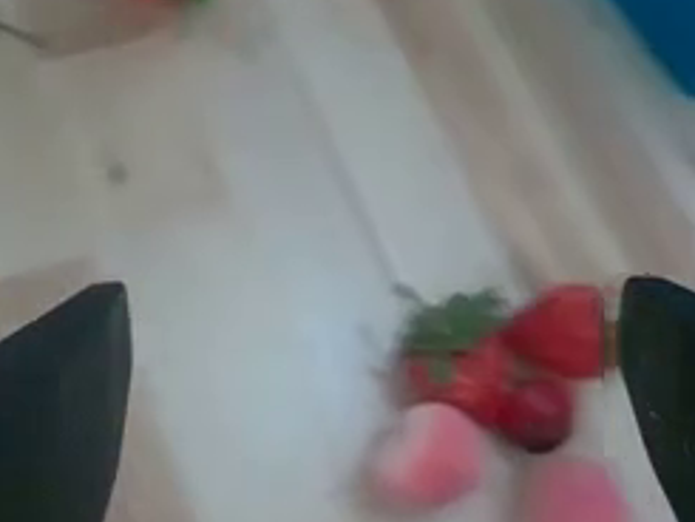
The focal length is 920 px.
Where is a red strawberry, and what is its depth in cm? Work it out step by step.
Position in the image: (554, 333)
Opposite edges: (551, 288), (555, 373)
Size in the image = sqrt((555 - 551)**2 + (373 - 288)**2) = 85 px
Actual size ~ 2.8 cm
Distance from the camera = focal length * actual size / size in the image = 920 * 2.8 / 85 = 30.3 cm
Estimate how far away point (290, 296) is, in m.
0.311
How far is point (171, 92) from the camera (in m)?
0.336
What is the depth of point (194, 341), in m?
0.297
